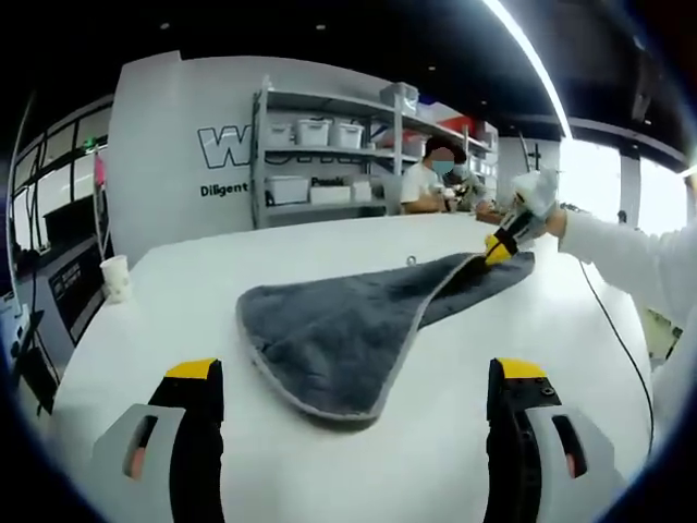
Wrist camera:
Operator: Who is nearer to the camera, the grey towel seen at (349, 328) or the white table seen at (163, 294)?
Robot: The grey towel.
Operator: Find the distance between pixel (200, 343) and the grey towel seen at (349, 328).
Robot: 0.196 m.
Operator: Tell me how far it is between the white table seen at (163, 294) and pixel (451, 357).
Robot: 0.497 m.
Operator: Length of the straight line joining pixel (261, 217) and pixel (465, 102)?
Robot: 4.352 m.
